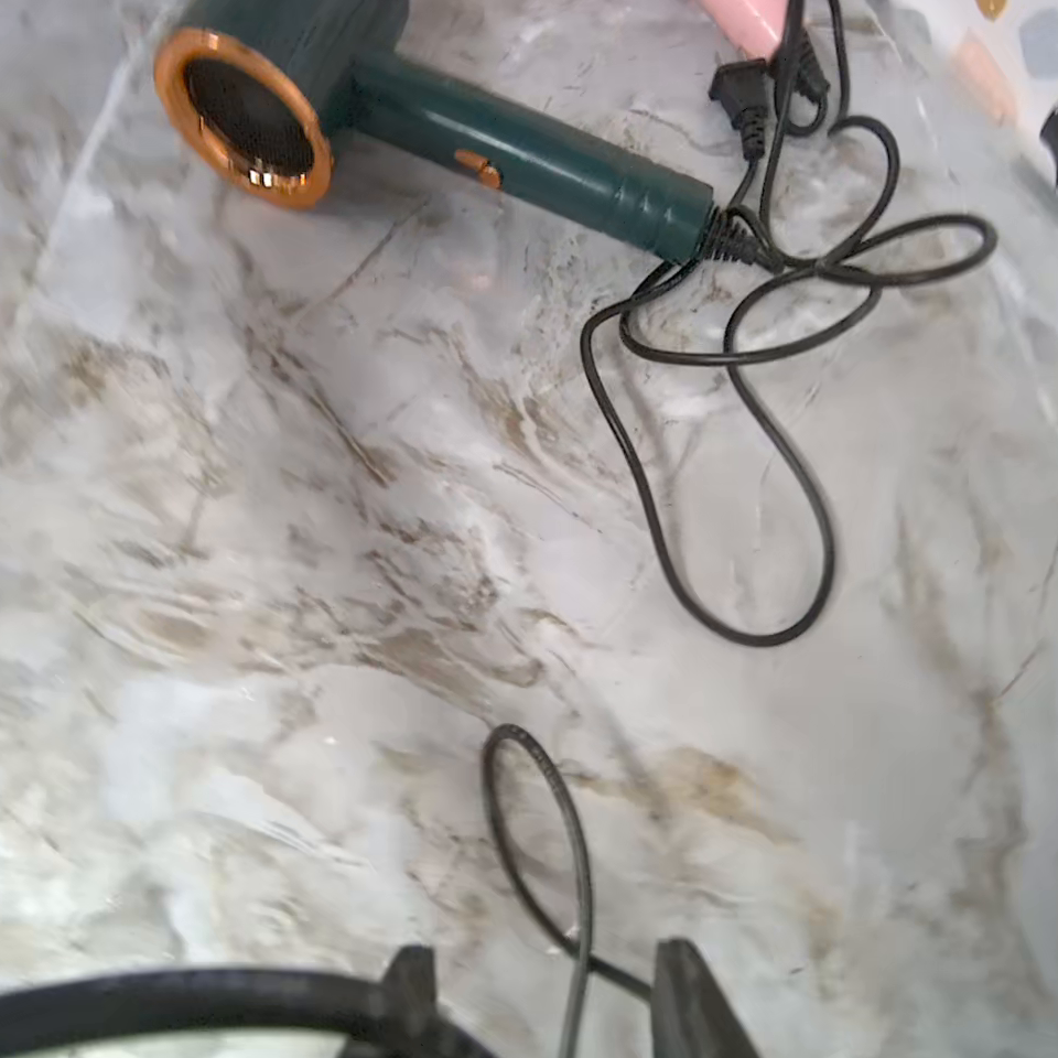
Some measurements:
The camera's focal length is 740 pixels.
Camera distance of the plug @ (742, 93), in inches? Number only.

14.9

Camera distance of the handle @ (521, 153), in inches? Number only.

12.6

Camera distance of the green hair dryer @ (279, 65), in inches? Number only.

11.2

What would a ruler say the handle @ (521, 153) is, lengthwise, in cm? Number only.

16.1

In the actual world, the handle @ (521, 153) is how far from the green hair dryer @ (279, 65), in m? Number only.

0.099

